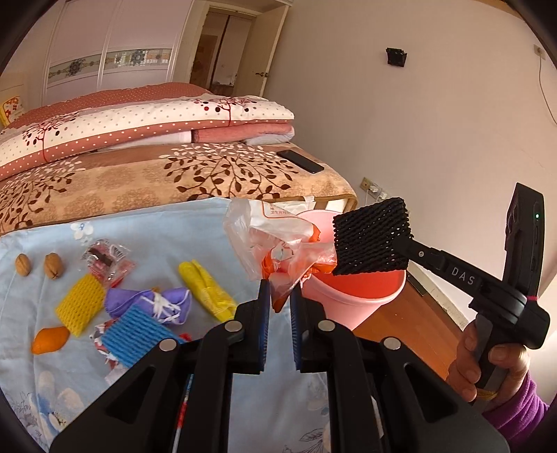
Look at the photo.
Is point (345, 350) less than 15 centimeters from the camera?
Yes
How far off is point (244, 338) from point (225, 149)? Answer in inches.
approx 25 inches
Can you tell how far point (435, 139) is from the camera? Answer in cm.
I'd estimate 95 centimeters.
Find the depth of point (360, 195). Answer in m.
I'd say 1.47 meters.
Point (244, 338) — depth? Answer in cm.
Point (244, 338) sits about 7 centimeters away.
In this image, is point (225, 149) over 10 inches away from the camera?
Yes
